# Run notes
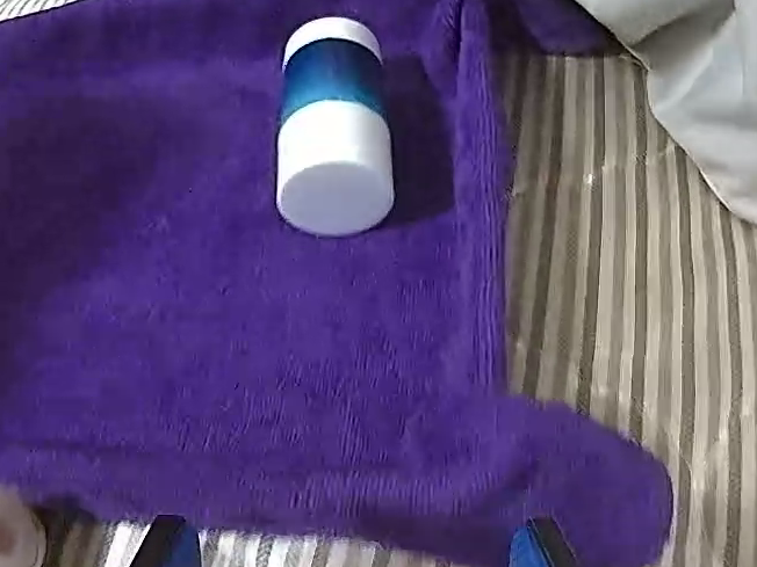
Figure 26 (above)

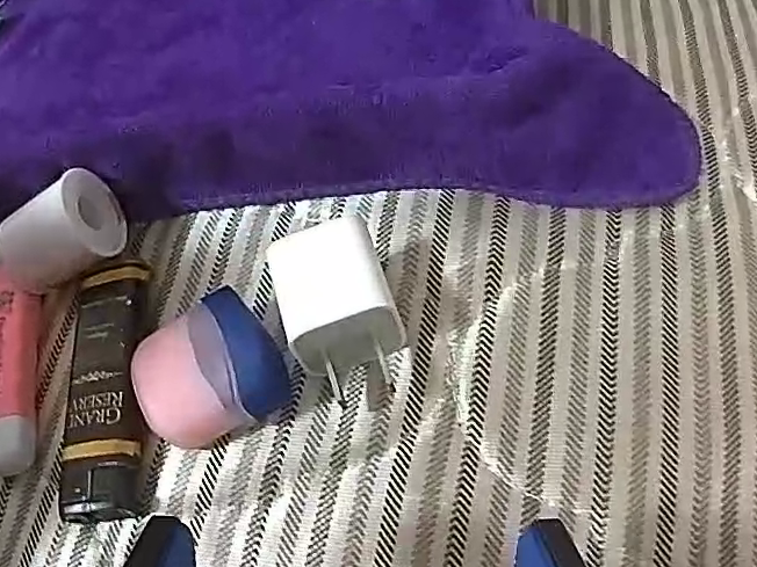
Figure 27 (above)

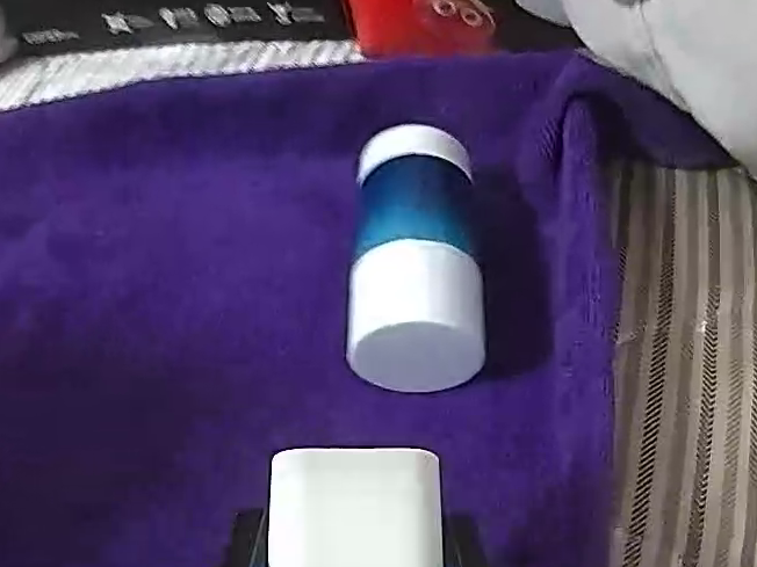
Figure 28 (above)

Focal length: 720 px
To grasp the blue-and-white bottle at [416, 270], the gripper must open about 0.033 m.
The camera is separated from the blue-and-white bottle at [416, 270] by 0.180 m.
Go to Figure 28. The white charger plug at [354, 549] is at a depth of 0.103 m.
